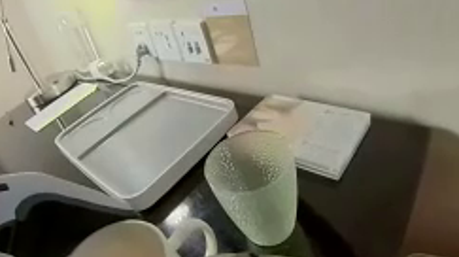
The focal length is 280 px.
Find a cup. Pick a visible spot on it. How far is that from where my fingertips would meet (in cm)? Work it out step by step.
Where the fingertips would meet: pixel (237, 242), depth ≈ 10.7 cm
Cup: pixel (248, 167), depth ≈ 27.6 cm
Forward = object depth − fingertip depth = 27.6 − 10.7 = 16.9 cm
Right of the fingertips ≈ 0.0 cm
Down from the fingertips ≈ 0.5 cm
Distance = √(forward² + right² + down²) = √(16.9² + 0.0² + 0.5²) = 16.9 cm
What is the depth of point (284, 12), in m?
0.406
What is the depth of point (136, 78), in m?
0.751
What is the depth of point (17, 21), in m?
1.139
